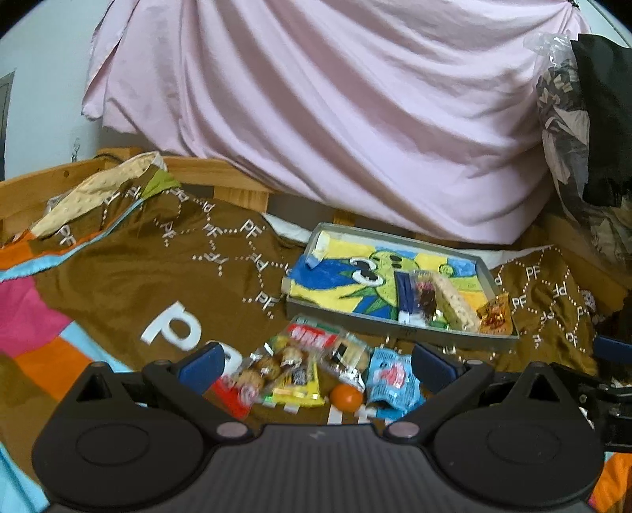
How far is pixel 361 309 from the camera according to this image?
0.428 meters

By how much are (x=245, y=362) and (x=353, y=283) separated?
0.813 feet

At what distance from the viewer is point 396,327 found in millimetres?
372

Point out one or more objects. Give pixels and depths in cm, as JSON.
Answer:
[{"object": "brown bedspread", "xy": [130, 284], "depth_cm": 28.6}, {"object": "loose crinkly plastic snack packets", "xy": [300, 386], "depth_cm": 27.4}, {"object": "grey cartoon-lined tray", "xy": [395, 335], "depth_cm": 38.1}, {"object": "pink sheet", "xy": [355, 118], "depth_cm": 52.9}]

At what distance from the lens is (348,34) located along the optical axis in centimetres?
46.1

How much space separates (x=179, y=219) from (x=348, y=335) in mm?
311

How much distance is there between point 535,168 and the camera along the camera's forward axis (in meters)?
0.556

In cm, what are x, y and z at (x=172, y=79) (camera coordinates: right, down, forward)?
(-31.3, -41.6, 46.5)

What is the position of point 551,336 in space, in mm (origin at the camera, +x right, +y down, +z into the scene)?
(397, 106, 375)

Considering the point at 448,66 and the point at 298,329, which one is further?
the point at 448,66

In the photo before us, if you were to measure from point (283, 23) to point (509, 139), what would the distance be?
0.576 meters

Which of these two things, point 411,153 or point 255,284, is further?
point 411,153

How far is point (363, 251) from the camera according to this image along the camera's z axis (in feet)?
1.844

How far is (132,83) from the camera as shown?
1.387 ft

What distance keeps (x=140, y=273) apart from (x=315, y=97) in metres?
0.431

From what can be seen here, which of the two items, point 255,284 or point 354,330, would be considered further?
point 255,284

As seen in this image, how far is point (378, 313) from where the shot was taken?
0.423 metres

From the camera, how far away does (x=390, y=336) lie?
15.12 inches
